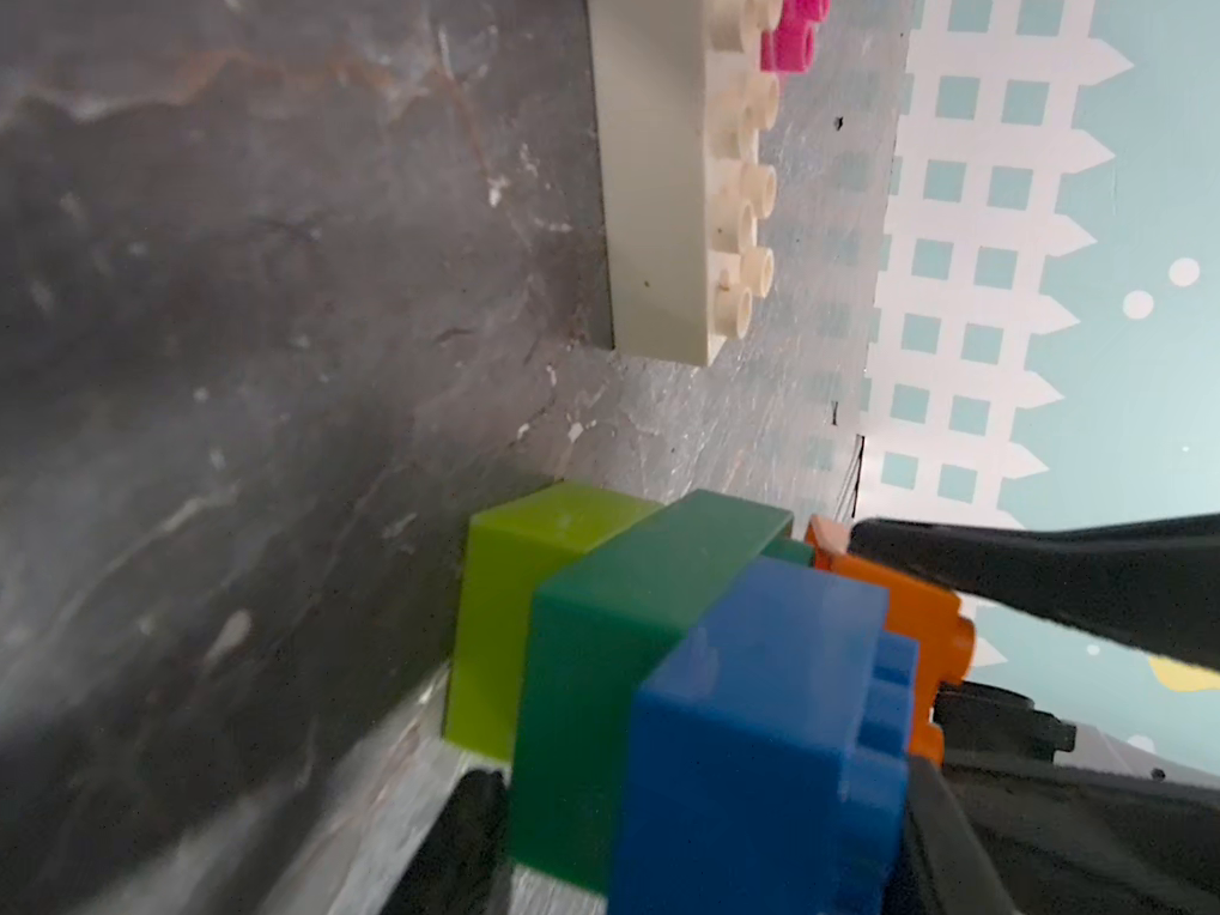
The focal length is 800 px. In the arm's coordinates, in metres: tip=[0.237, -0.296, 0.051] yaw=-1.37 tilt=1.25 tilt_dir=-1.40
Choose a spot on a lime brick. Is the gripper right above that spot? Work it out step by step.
Lime brick: at (529, 534)
Going straight down, the gripper lands at: (592, 792)
Error right in the picture ≈ 0.021 m (measured parallel to the ground, though from here the point appears left of the landing spot)
Error up in the picture ≈ 0.017 m
Picture right, in the arm's axes = (cos(yaw), sin(yaw)) = (cos(-1.37), sin(-1.37)) = (0.199, -0.980)
Picture up, in the arm's axes = (-sin(yaw), cos(yaw)) = (0.980, 0.199)
Move = error right × picture right + error up × picture up = 0.021 × (0.199, -0.980) + 0.017 × (0.980, 0.199) = (0.021, -0.017) m
Goal = tip + move = (0.237, -0.296) + (0.021, -0.017) = (0.258, -0.313) m
Length of the move = √(0.021² + (-0.017)²) = 0.027 m
Lined up (within 0.02 m)? 0.027 ≥ 0.02, so no
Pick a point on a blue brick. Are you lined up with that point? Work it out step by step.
Blue brick: at (769, 720)
Going straight down, the gripper lands at: (592, 792)
Error right in the picture ≈ 0.001 m
Error up in the picture ≈ 0.020 m
Picture right, in the arm's axes = (cos(yaw), sin(yaw)) = (cos(-1.37), sin(-1.37)) = (0.199, -0.980)
Picture up, in the arm's axes = (-sin(yaw), cos(yaw)) = (0.980, 0.199)
Move = error right × picture right + error up × picture up = 0.001 × (0.199, -0.980) + 0.020 × (0.980, 0.199) = (0.020, 0.003) m
Goal = tip + move = (0.237, -0.296) + (0.020, 0.003) = (0.257, -0.293) m
Length of the move = √(0.020² + 0.003²) = 0.02022 m
Lined up (within 0.02 m)? 0.02022 ≥ 0.02, so no
